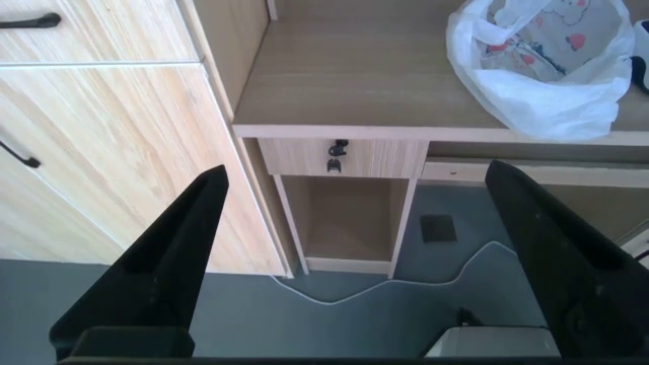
Let me know the depth of the surface at <165, 21>. Use centimetres. Answer in JSON.
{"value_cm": 40.8}
How far away does the surface at <614, 56> sit from the point where this was shot? Use centimetres. Answer in JSON.
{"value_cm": 52.7}
how much further back is the surface at <279, 304> compared to the surface at <339, 16>
Use centimetres. Answer in JSON.
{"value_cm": 34.2}
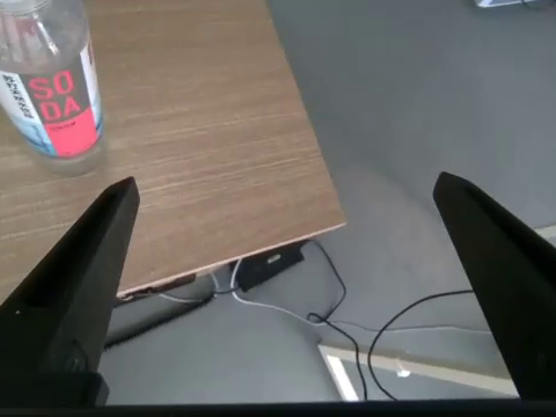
Let me know the depth of the surface at <139, 345>. Use centimetres. Answer in JSON.
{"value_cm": 98.3}
How far away does the surface at <346, 92> sit from the point where this was shot? Use centimetres. Answer in JSON.
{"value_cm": 146.9}
how much further back is the surface at <167, 371> compared to the surface at <58, 360>
Use centimetres. Answer in JSON.
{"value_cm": 92.1}
